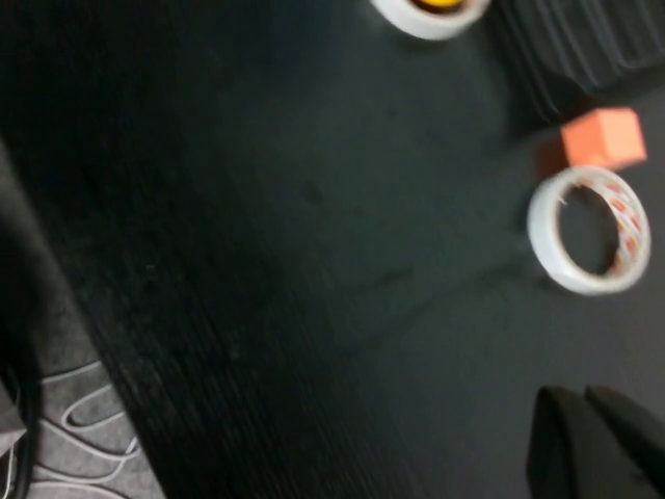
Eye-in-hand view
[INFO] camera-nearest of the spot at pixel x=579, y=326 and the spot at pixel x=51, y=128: The spot at pixel x=51, y=128.
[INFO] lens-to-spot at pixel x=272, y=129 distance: 397 mm.
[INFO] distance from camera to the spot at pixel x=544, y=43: 474 mm.
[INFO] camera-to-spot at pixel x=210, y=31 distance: 391 mm.
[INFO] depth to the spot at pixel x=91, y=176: 351 mm.
